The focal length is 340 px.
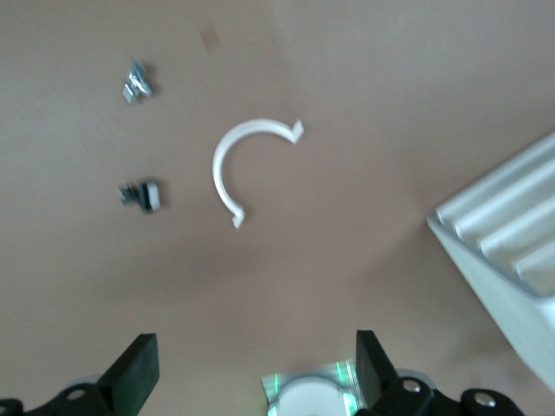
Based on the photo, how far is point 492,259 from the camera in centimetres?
41.9

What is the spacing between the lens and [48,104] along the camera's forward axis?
52.9cm

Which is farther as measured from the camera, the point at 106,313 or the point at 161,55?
the point at 106,313

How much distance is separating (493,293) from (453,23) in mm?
401

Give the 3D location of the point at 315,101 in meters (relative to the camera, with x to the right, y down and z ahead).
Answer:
(0.055, -0.173, 0.528)

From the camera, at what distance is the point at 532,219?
42.4 cm

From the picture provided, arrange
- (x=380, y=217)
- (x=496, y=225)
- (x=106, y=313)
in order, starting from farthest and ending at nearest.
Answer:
(x=106, y=313)
(x=380, y=217)
(x=496, y=225)

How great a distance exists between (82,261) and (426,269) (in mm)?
623

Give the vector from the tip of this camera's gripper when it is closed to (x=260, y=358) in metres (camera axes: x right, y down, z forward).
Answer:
(-0.028, 0.228, 0.498)

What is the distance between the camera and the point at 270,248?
597 mm

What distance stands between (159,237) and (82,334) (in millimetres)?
267

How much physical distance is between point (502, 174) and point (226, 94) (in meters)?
0.46

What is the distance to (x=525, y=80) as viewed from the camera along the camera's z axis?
51.8 centimetres

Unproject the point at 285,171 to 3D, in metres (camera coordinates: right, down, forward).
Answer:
(0.009, -0.067, 0.559)

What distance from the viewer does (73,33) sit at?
501 mm

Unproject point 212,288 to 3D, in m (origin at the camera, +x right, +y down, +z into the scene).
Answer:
(-0.124, 0.141, 0.619)

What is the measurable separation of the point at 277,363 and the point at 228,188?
1.196ft

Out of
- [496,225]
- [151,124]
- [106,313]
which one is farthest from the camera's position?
[106,313]

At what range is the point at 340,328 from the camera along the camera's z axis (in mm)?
643

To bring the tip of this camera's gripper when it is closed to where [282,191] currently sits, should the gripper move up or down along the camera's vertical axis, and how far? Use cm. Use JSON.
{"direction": "up", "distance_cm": 9.6}

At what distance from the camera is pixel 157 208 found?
576 mm

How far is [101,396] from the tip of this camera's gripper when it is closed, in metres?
0.08

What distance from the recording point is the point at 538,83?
0.52 metres

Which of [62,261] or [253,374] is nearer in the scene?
[62,261]

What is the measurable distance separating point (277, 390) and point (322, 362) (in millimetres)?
112

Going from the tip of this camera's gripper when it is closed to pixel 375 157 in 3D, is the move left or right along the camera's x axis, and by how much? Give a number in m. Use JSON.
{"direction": "right", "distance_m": 0.166}
